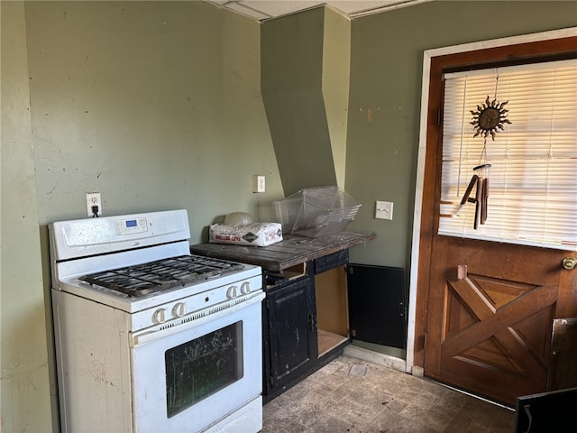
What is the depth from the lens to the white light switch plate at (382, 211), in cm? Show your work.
Edge pixels: (384, 201), (384, 220)
Physical size across the line of sight ≈ 12.6 cm
Apparent size = 220 - 201 = 19 px
Focal length ≈ 420 px
Depth = focal length × physical size / apparent size = 420 × 12.6 / 19 = 278.5 cm
